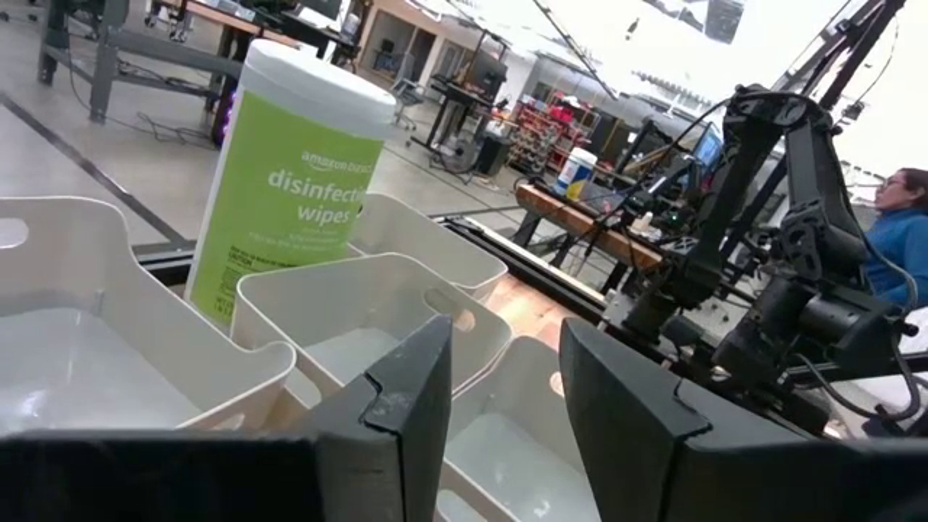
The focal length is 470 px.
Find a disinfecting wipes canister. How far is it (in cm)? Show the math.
Position in the image: (313, 113)
Opposite edges: (216, 173), (355, 214)
Span in the image = √((355 − 216)² + (214 − 173)²) = 145 px
Physical span ≈ 9.8 cm
Distance = focal length × physical span ÷ span in the image = 470 × 9.8 ÷ 145 = 31.8 cm
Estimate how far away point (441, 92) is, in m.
4.956
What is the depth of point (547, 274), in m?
0.837
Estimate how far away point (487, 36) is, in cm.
490.5
